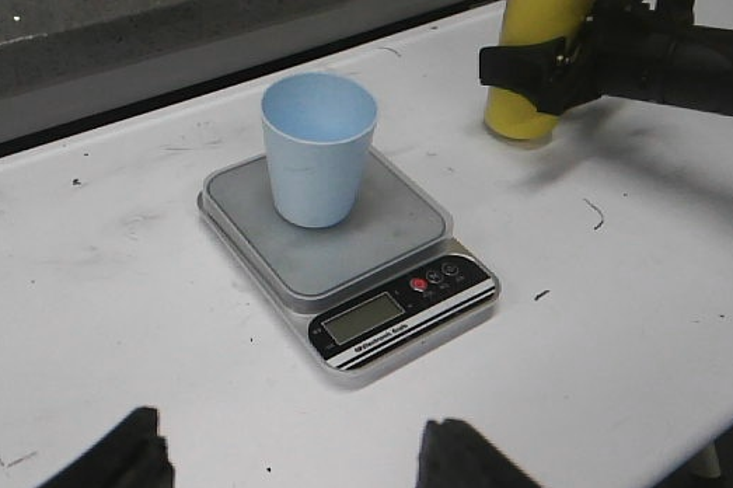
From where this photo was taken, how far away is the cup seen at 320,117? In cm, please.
46.6
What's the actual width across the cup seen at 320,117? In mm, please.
63
